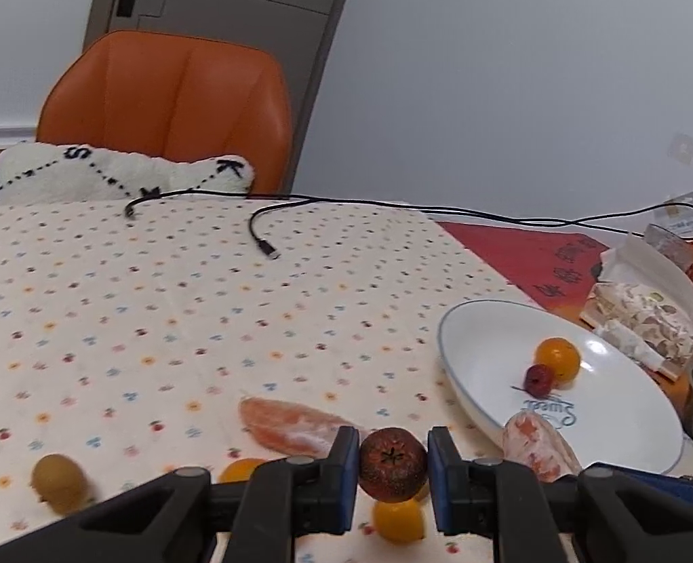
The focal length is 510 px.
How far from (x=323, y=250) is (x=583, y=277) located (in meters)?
0.414

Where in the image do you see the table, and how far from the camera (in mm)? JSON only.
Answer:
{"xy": [61, 287], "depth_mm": 339}

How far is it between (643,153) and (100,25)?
5.051ft

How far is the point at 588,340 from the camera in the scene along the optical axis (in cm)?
40.9

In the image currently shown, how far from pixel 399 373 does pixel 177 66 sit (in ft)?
2.567

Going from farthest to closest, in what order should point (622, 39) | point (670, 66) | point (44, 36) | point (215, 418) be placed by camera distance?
point (44, 36) → point (622, 39) → point (670, 66) → point (215, 418)

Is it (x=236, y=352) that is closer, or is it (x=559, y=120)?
(x=236, y=352)

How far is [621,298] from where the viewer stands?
50.0cm

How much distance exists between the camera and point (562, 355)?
371 mm

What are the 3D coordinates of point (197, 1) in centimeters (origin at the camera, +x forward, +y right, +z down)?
(142.9, -50.6, -92.1)

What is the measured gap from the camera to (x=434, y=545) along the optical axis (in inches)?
8.99

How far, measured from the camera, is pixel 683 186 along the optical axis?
2.582 feet

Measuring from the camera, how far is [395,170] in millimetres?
1477

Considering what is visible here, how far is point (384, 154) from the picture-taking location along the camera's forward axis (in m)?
1.514

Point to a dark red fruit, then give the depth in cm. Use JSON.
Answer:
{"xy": [392, 465], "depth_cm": 13.5}

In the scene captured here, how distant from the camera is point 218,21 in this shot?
4.937 ft

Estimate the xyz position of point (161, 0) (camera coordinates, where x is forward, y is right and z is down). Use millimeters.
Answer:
(1364, -612, -905)

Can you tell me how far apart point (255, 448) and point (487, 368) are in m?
0.197

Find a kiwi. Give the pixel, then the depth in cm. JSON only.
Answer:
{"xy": [56, 481], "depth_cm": 18.1}

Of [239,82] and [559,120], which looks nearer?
[239,82]
